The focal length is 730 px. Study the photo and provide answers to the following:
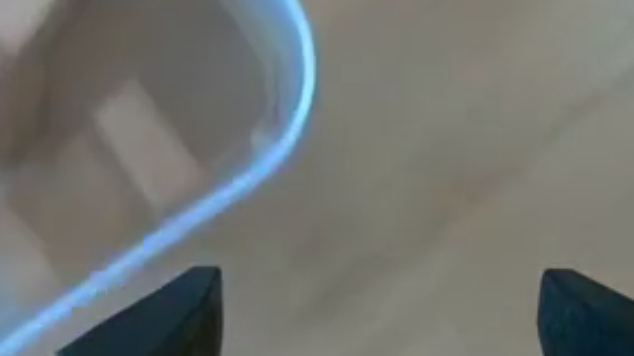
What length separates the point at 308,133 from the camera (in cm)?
21.9

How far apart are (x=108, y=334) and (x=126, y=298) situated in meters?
0.15

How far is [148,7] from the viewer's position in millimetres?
217

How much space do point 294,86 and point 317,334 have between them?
76 mm

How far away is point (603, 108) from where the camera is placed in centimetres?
21.7

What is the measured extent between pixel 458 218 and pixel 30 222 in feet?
0.41

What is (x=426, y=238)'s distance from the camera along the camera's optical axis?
220 mm

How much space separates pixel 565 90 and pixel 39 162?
159mm

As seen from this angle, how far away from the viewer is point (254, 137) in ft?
0.72

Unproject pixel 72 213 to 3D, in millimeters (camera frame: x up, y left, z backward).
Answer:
(-11, 73, -219)

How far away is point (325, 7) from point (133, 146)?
2.83 inches

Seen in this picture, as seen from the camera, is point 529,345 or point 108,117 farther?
point 529,345

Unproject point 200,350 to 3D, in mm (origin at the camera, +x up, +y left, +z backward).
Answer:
(-22, 15, -93)

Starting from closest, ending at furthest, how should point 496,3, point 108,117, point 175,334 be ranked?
point 175,334 < point 108,117 < point 496,3

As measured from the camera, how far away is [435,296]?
0.724 ft

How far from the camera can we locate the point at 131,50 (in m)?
0.22

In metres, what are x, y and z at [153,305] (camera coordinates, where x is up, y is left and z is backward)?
(-0.016, 0.020, -0.091)

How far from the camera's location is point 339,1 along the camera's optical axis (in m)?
0.22

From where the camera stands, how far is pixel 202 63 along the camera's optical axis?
0.22 meters

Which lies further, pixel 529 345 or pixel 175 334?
pixel 529 345

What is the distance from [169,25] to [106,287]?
0.266 feet

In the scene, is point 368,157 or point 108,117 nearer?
point 108,117

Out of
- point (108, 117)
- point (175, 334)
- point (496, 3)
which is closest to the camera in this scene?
point (175, 334)
